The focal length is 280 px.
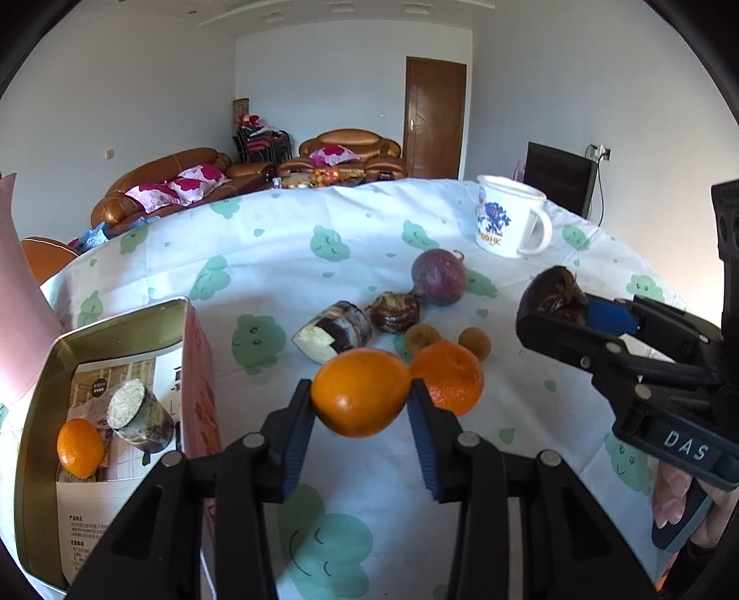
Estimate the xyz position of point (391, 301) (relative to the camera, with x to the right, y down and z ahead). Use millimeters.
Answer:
(24, -11, 217)

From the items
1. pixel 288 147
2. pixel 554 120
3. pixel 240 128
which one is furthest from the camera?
pixel 288 147

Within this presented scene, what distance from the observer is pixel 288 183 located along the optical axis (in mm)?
1898

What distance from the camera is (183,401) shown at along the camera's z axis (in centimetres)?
11.0

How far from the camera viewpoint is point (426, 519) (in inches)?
4.37

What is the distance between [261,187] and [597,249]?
3.133m

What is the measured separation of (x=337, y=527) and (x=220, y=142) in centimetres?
437.2

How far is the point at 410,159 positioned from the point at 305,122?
1664 millimetres

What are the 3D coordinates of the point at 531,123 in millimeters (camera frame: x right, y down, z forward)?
(1601, -1808, 1822)

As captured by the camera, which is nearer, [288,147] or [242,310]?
[242,310]

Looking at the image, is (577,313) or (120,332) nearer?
(577,313)

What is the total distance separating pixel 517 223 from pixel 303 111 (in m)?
4.267

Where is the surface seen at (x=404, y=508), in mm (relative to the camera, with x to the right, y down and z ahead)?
(22, 97, 117)

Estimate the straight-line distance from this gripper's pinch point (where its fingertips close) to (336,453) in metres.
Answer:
0.044

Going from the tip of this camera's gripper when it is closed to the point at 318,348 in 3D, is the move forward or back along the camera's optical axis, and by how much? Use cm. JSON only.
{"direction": "forward", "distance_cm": 4.4}

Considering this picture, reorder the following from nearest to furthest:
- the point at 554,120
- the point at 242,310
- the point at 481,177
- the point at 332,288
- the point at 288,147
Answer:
the point at 242,310
the point at 332,288
the point at 481,177
the point at 554,120
the point at 288,147

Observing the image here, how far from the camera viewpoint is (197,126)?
2525 millimetres

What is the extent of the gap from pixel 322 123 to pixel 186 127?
1938mm

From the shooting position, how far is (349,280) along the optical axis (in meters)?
0.277

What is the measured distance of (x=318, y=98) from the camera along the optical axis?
10.339 ft

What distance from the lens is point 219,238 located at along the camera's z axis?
0.298 m

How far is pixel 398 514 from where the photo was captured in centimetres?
11.4

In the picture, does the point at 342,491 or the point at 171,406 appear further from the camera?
the point at 171,406

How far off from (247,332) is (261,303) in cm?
3.9

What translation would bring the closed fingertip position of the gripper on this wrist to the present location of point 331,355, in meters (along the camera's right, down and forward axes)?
(-0.018, -0.010, 0.044)

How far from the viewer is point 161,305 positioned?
0.170 m

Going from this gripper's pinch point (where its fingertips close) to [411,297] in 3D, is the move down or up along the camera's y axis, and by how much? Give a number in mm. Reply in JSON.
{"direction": "up", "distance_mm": 50}
